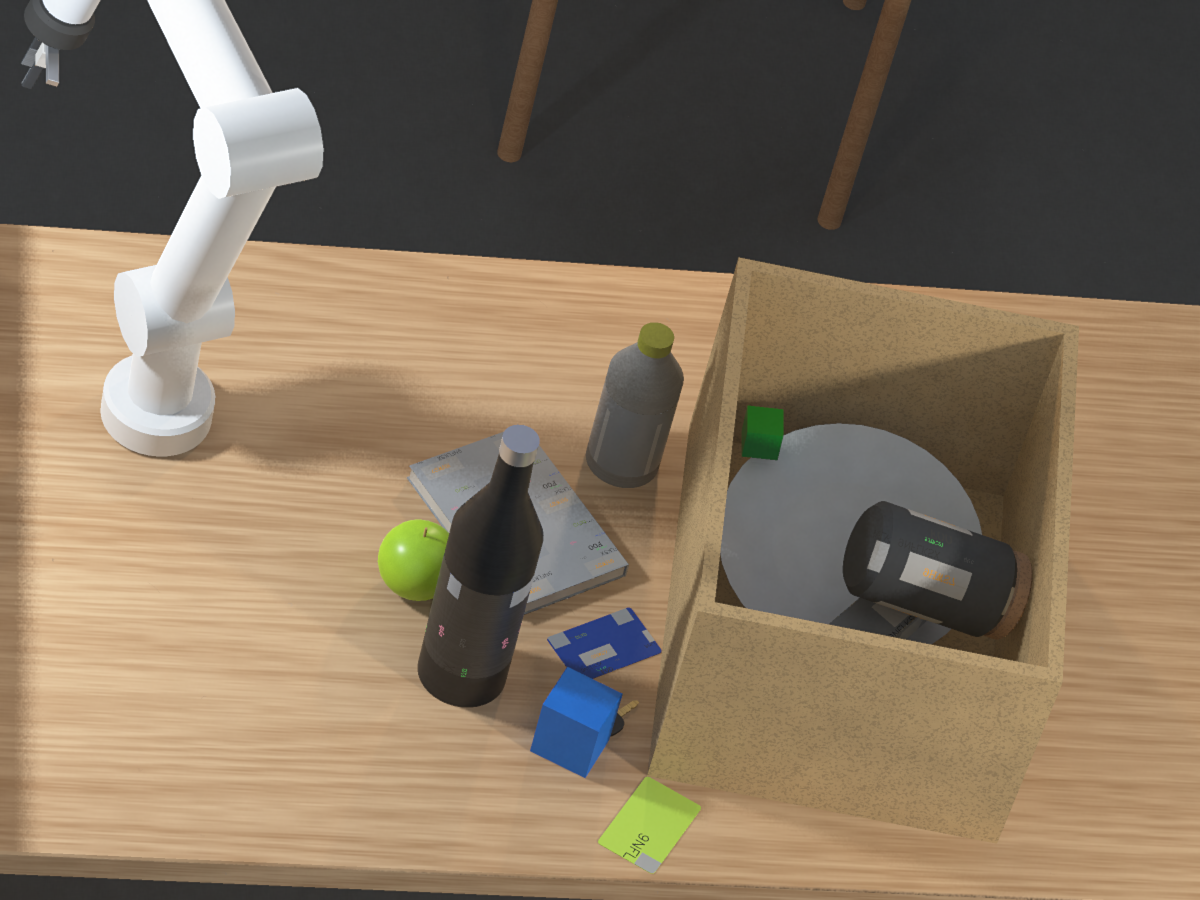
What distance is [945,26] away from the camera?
5.772 meters

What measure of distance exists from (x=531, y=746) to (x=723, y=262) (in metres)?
1.574

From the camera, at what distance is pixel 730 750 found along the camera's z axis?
3925 millimetres

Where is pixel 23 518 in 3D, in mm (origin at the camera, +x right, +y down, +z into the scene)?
(-488, 58, 4022)

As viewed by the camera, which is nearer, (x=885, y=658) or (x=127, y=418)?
(x=885, y=658)

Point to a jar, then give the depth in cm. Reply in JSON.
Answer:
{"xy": [937, 571], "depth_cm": 394.2}

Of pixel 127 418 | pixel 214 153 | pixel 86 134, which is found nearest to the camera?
pixel 214 153

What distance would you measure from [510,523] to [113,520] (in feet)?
1.331

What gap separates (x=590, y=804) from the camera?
12.895 feet

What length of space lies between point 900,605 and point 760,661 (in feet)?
0.580

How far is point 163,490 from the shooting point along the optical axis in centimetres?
407.0

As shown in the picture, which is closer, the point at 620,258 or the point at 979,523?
the point at 979,523

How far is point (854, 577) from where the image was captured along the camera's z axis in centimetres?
395.9

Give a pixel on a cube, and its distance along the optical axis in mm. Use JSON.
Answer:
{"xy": [762, 433], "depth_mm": 4079}

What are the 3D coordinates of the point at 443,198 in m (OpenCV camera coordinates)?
(-0.179, -0.288, 5.428)

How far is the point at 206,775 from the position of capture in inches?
152.72

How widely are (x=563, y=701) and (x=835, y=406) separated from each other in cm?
42.9

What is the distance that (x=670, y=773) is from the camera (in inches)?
155.71

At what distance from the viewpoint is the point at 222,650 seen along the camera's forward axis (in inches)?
156.18
